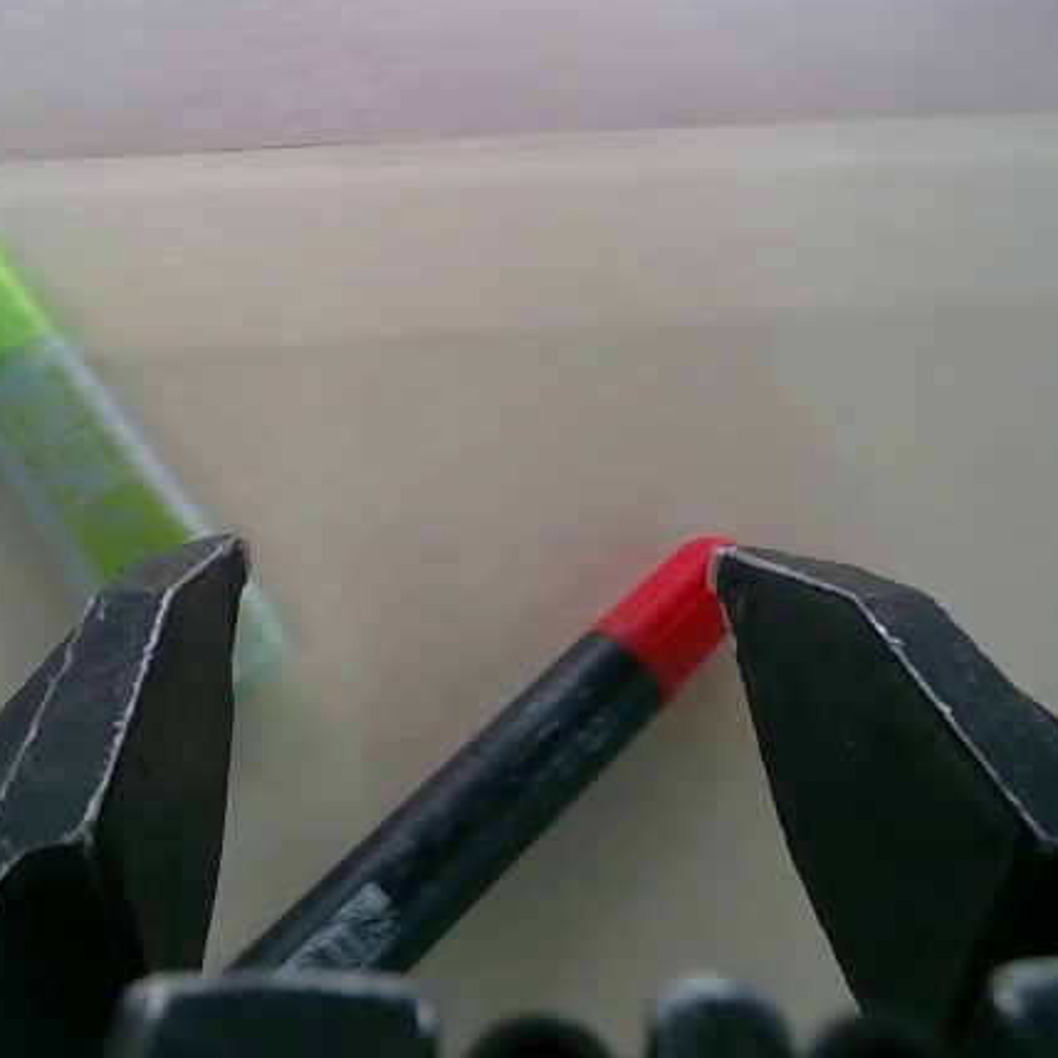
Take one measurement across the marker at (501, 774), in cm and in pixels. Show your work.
True size: about 1.7 cm
Edge pixels: (469, 740), (547, 824)
Apparent size = sqrt((547 - 469)^2 + (824 - 740)^2) = 115 px
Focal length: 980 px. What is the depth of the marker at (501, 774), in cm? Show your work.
Distance = focal length * true size / apparent size = 980 * 1.7 / 115 = 14.5 cm
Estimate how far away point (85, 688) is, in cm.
6.8
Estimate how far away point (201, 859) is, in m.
0.075
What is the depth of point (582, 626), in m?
0.167
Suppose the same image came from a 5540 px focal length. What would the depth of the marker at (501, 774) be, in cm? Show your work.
Distance = focal length * true size / apparent size = 5540 * 1.7 / 115 = 81.9 cm
